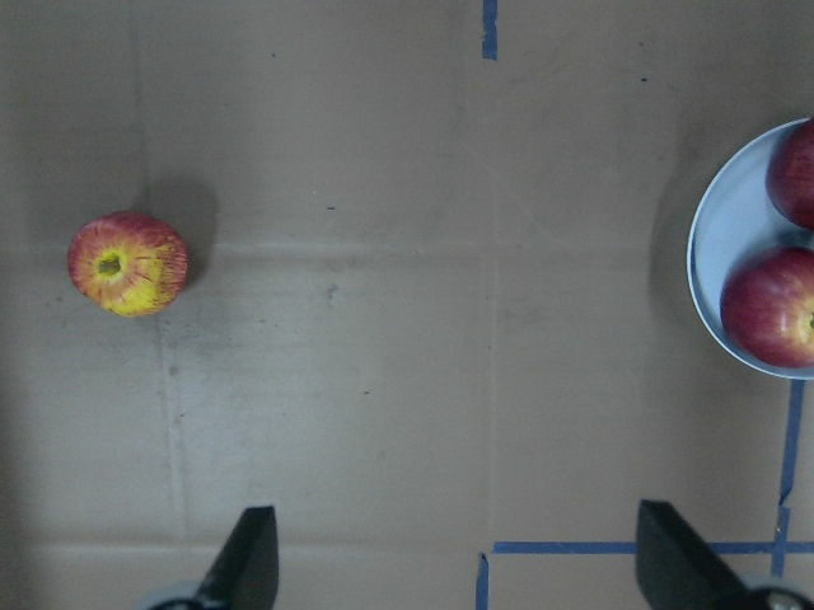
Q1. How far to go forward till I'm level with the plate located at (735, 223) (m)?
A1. 0.274

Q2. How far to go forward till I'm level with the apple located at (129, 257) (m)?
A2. 0.221

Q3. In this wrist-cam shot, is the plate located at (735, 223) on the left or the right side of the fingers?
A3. right

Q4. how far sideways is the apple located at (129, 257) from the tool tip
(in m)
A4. left 0.192

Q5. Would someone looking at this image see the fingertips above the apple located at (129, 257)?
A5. no

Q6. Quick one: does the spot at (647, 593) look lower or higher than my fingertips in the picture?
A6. lower

